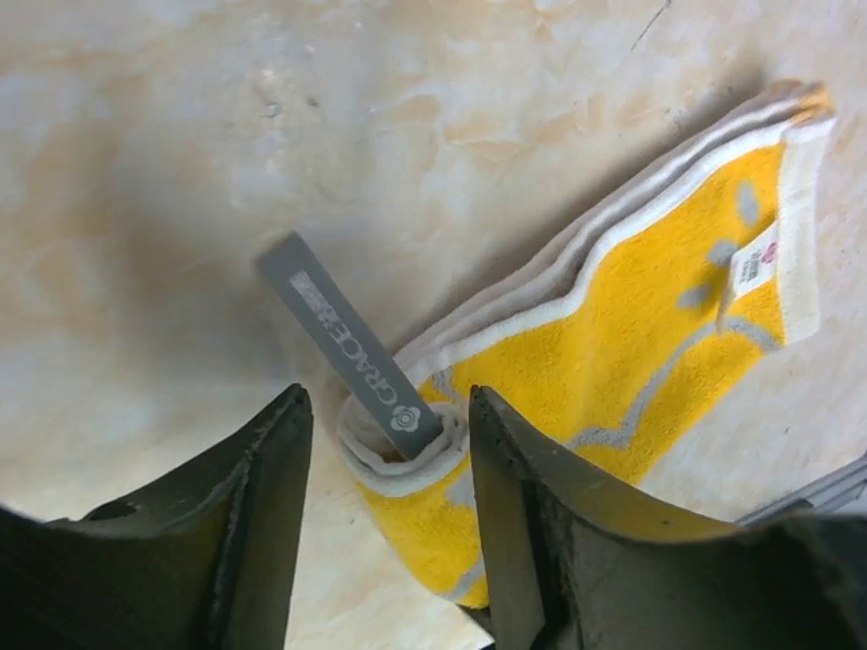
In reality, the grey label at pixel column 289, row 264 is 0.5 in wide.
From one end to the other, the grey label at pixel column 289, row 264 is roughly 2.5 in.
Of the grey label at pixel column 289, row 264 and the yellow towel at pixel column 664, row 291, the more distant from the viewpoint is the yellow towel.
